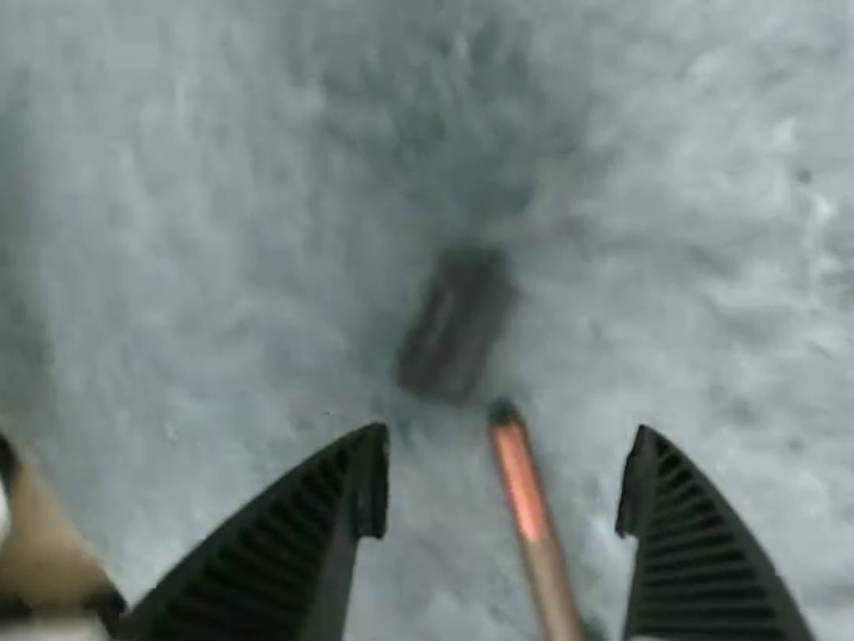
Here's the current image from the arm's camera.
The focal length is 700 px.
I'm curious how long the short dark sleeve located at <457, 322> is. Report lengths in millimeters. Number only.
41

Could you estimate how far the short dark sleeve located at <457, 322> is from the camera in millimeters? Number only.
165

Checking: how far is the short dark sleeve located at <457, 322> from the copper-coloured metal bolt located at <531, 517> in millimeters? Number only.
52

